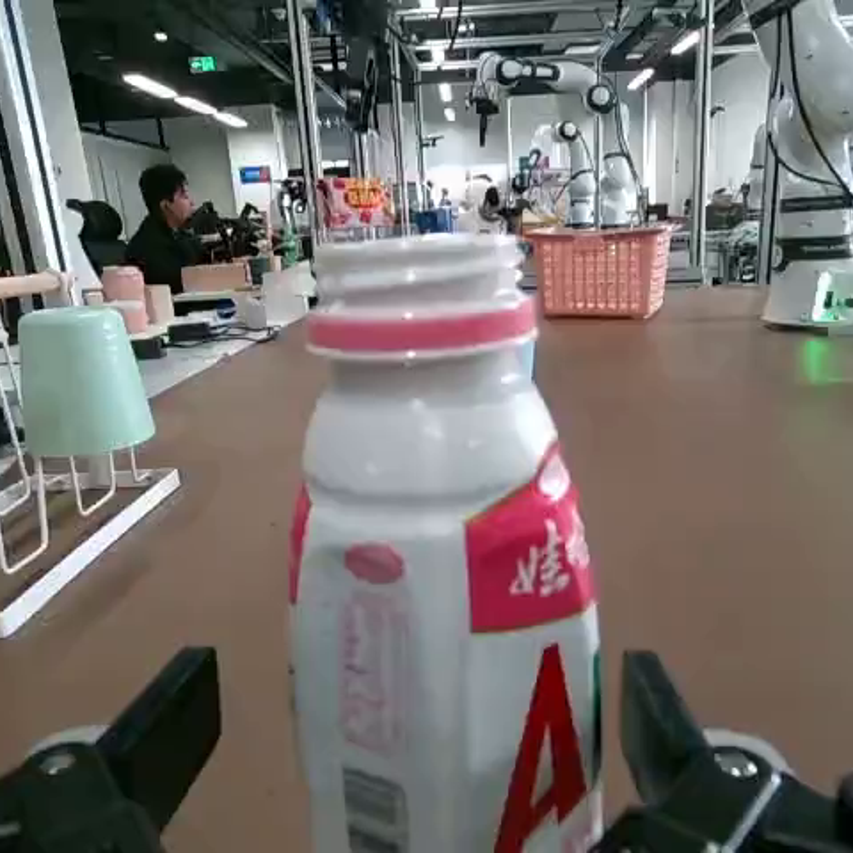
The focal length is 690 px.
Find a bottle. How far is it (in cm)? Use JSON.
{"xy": [443, 589], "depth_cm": 11.1}
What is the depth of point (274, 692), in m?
0.31
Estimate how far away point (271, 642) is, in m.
0.35
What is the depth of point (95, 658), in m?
0.35
